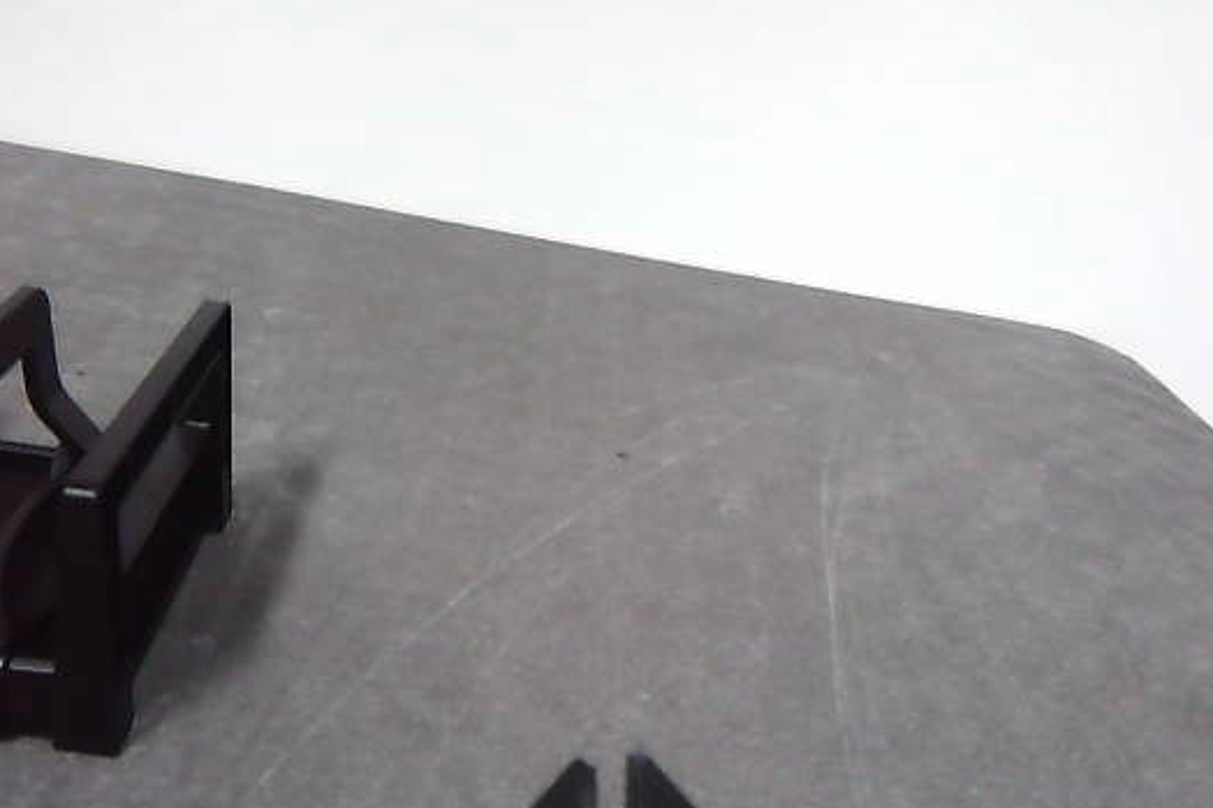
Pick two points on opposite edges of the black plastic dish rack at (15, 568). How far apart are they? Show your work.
Physical size ≈ 12.5 cm
Opposite edges: (39, 290), (39, 735)
Apparent size = 735 - 290 = 445 px
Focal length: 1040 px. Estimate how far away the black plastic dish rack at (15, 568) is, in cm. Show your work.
Depth = focal length * physical size / apparent size = 1040 * 12.5 / 445 = 29.2 cm
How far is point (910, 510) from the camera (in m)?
0.47
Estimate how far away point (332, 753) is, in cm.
28.2
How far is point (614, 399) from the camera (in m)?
0.51
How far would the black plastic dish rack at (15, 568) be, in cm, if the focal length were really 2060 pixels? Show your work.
Depth = focal length * physical size / apparent size = 2060 * 12.5 / 445 = 57.9 cm
